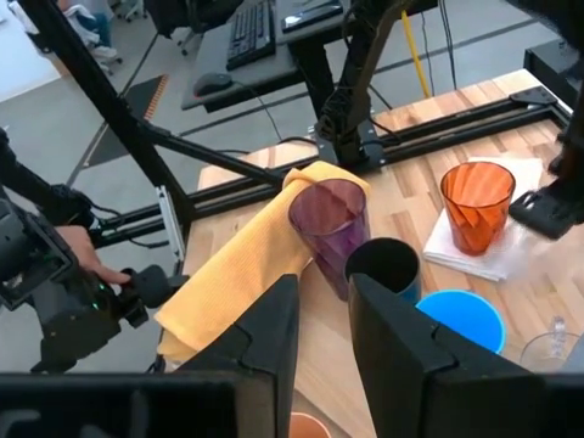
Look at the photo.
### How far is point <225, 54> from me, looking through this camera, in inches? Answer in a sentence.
Along the camera's viewing axis, point <225, 54> is 49 inches out.

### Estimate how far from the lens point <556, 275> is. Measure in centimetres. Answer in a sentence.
The distance from the camera to point <556, 275> is 52 centimetres.

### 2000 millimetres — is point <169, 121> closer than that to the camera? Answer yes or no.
no

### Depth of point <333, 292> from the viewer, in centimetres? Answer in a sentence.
The distance from the camera to point <333, 292> is 56 centimetres.

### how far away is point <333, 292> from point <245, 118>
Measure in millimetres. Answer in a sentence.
The direct distance between point <245, 118> and point <333, 292> works out to 2338 millimetres.

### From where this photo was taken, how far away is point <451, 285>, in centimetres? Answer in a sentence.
From the viewpoint of this photo, point <451, 285> is 55 centimetres away.

